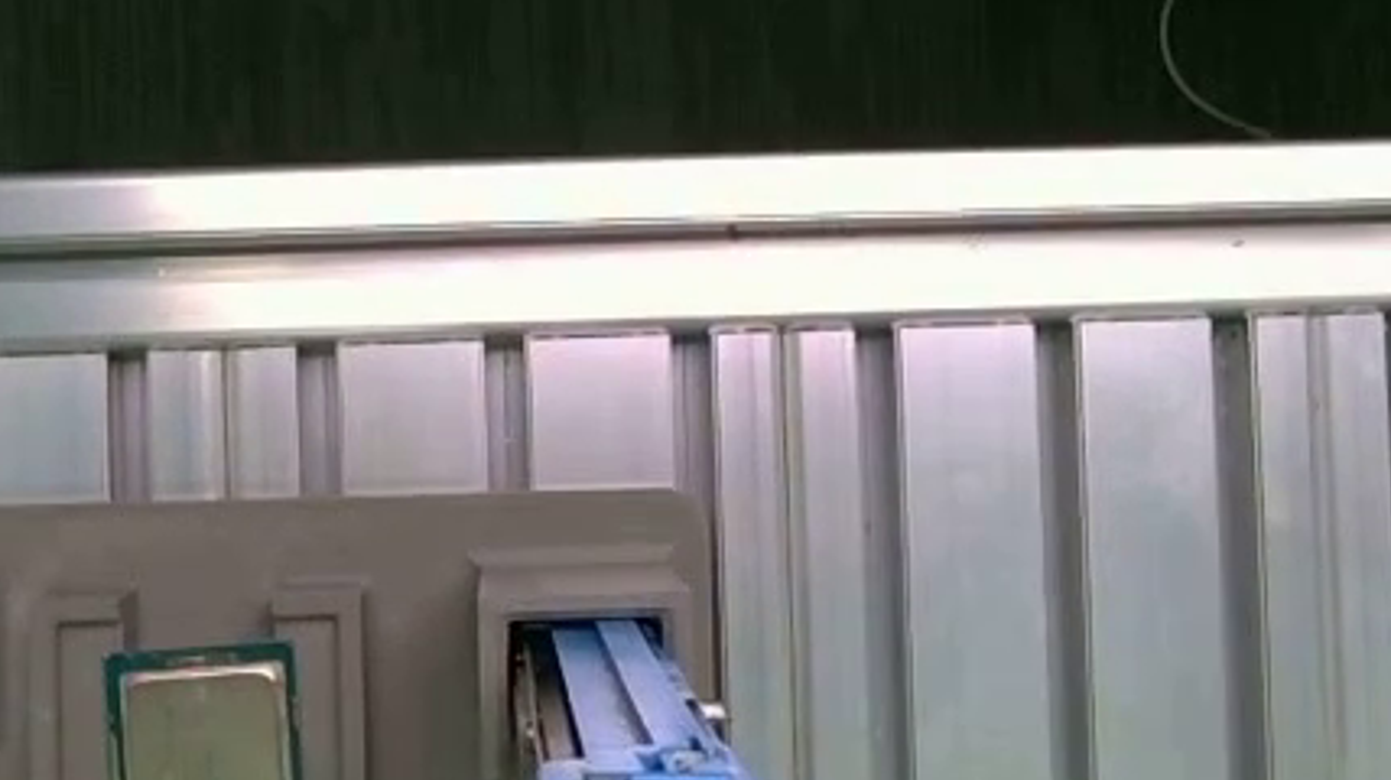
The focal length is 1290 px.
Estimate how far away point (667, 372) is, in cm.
27.3
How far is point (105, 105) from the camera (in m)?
1.045
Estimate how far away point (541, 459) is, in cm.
27.1
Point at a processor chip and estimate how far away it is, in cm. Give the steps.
Location: (203, 732)
Edges: (110, 749), (295, 738)
Span in the image = √((295 - 110)² + (749 - 738)²) = 185 px
True span ≈ 3.6 cm
Distance = focal length × true span / span in the image = 1290 × 3.6 / 185 = 25.1 cm
